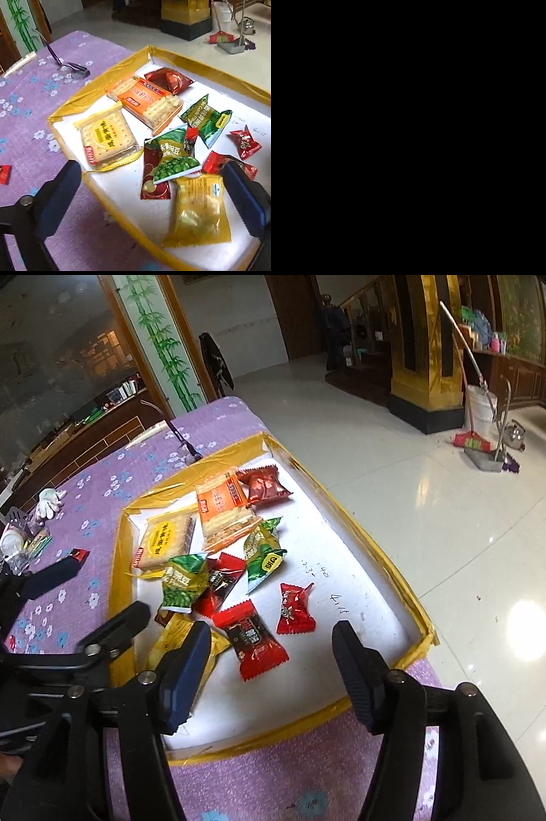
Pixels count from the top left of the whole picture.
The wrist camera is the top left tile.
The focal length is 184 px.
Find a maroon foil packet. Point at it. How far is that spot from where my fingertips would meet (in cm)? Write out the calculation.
Where the fingertips would meet: pixel (151, 157), depth ≈ 13.1 cm
Maroon foil packet: pixel (168, 80), depth ≈ 27.7 cm
Ahead = object depth − fingertip depth = 27.7 − 13.1 = 14.6 cm
Right of the fingertips ≈ 2.6 cm
Down from the fingertips ≈ -8.0 cm
Distance = √(ahead² + right² + down²) = √(14.6² + 2.6² + (-8.0)²) = 16.8 cm
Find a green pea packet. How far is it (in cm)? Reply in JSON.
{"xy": [173, 158], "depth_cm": 17.6}
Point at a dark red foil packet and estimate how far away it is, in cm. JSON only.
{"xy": [153, 181], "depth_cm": 18.8}
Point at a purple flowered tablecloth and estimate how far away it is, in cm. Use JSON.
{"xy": [14, 119], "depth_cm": 32.5}
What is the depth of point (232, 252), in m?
0.133
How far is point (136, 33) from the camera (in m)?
2.344
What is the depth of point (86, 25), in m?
2.958
